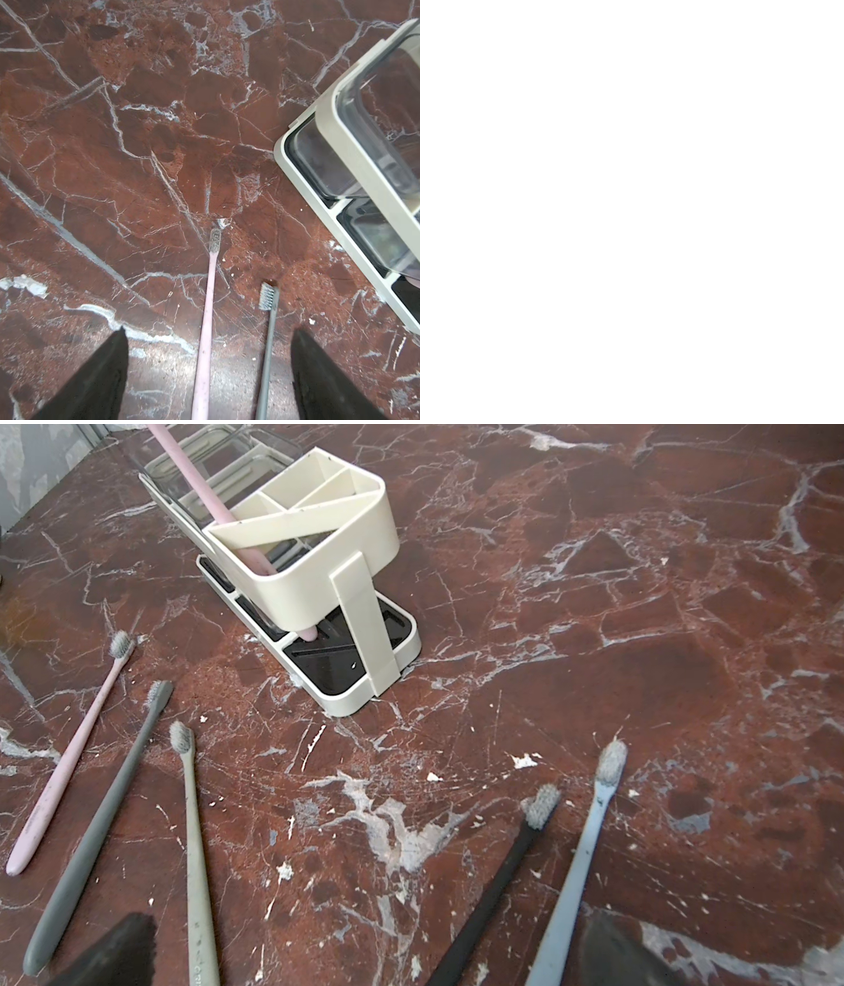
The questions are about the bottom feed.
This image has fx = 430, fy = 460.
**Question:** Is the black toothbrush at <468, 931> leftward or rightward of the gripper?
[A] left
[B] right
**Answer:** [B]

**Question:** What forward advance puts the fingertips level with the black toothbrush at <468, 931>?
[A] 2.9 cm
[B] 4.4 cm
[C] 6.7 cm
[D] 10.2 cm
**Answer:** [C]

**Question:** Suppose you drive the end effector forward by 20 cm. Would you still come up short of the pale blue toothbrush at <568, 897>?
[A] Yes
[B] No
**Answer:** [B]

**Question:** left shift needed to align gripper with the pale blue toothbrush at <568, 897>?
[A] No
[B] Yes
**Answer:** [A]

